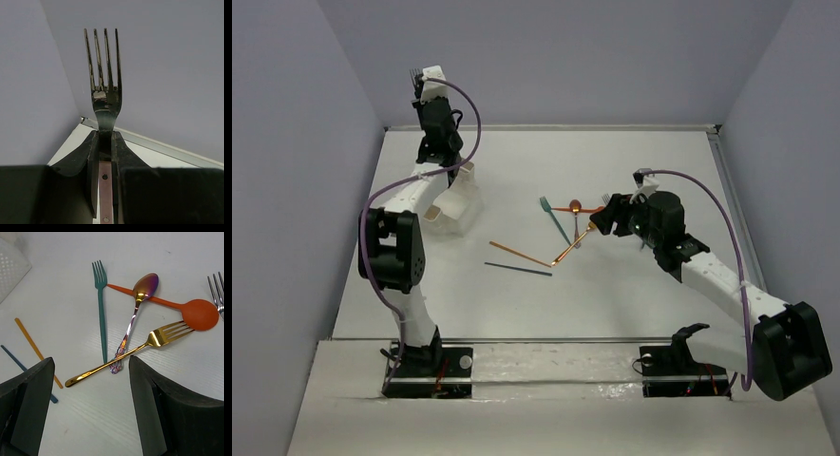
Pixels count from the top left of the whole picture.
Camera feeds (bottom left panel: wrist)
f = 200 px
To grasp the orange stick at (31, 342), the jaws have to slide left.
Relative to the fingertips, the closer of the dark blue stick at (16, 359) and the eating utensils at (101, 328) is the eating utensils.
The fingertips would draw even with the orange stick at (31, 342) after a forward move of 15 cm.
